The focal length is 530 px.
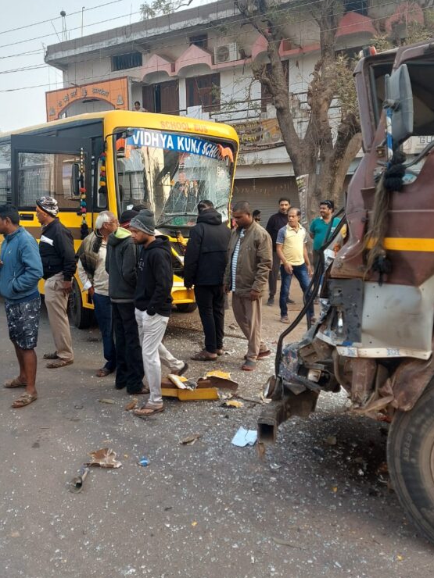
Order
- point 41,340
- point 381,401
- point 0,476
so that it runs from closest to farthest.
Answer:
point 381,401
point 0,476
point 41,340

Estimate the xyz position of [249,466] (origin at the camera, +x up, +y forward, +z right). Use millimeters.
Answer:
(-1232, 3811, 224)

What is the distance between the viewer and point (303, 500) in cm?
343

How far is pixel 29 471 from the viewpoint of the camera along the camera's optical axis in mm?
3777

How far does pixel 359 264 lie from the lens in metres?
2.88

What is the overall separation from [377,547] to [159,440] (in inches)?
71.7

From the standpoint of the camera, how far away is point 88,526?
3.16 m

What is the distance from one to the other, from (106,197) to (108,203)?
99 mm

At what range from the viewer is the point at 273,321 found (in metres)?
8.58

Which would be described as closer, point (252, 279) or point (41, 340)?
point (252, 279)

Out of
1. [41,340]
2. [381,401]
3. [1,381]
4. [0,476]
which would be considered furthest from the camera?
[41,340]

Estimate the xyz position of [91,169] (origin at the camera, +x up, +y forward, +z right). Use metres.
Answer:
(1.70, 7.30, -1.78)

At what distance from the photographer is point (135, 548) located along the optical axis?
298cm

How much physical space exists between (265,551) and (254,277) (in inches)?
127

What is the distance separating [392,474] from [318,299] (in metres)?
1.21

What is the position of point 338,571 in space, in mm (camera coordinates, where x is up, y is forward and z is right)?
(-1413, 2813, 607)

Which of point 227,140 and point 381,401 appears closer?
point 381,401

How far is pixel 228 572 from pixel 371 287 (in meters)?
1.64

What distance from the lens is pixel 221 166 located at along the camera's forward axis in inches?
325

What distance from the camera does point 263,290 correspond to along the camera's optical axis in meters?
5.73

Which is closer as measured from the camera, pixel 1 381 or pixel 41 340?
pixel 1 381

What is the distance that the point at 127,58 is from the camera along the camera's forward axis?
19.4 meters

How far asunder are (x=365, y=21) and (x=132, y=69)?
897cm
